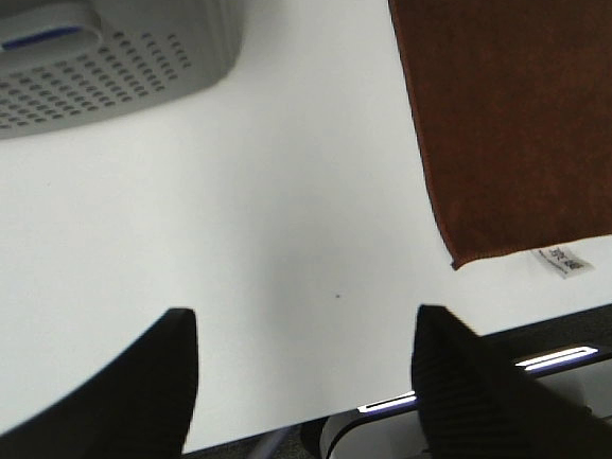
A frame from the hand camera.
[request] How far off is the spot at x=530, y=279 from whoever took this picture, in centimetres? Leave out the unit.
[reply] 35.1
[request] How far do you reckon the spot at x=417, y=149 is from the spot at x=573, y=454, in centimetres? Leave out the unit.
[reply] 30.5
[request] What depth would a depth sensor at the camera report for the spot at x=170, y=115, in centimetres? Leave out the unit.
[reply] 35.1
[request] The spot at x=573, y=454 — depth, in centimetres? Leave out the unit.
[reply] 6.6
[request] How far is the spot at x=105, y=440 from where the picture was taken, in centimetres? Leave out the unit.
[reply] 7.0
